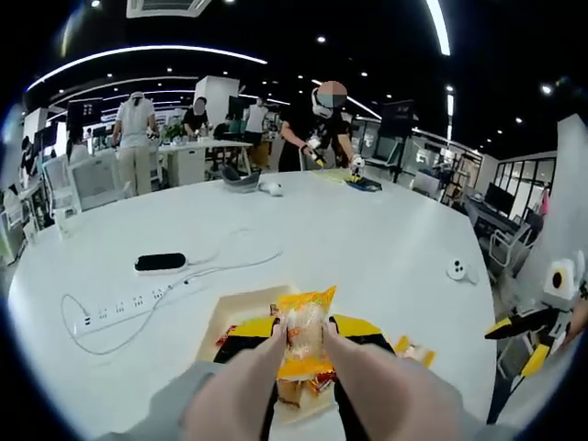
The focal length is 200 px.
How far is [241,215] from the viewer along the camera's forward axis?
0.570 metres

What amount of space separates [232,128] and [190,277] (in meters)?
3.638

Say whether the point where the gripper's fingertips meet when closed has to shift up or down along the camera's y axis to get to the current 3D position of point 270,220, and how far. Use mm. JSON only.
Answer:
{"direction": "up", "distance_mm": 68}

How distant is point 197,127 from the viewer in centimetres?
297.4

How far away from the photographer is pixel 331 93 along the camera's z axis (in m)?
1.117

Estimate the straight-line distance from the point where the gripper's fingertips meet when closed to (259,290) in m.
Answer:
0.175

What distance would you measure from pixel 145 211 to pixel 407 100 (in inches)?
75.20

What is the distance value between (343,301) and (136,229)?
0.555 m

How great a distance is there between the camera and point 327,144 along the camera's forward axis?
1.474 meters

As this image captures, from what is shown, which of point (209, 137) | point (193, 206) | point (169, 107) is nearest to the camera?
point (193, 206)

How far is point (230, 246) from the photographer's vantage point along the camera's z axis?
16.59 inches

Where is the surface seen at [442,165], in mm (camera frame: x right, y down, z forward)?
(3851, -1636, 4081)

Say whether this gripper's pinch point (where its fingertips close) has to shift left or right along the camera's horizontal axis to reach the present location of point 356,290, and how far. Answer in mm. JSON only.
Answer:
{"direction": "right", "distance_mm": 111}

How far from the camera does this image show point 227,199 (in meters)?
0.663

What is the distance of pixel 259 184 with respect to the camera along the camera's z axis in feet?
2.643

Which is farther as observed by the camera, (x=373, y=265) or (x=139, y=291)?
(x=373, y=265)

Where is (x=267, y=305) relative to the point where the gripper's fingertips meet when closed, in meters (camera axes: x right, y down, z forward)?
(-0.048, 0.072, 0.157)

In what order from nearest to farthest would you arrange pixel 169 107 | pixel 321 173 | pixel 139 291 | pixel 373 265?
pixel 139 291 < pixel 373 265 < pixel 321 173 < pixel 169 107

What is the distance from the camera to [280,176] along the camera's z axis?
1.045 meters

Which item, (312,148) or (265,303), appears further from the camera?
(312,148)

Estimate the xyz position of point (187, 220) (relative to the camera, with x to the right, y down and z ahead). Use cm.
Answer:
(-32.5, -1.7, 49.6)

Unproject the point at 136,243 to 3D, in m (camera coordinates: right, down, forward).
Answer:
(-0.404, 0.044, 0.351)

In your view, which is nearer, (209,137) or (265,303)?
(265,303)

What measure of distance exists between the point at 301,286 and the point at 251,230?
0.732 ft

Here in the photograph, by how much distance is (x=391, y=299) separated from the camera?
34.2 cm

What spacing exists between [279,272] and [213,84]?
18.634 ft

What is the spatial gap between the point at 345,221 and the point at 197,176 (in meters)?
2.375
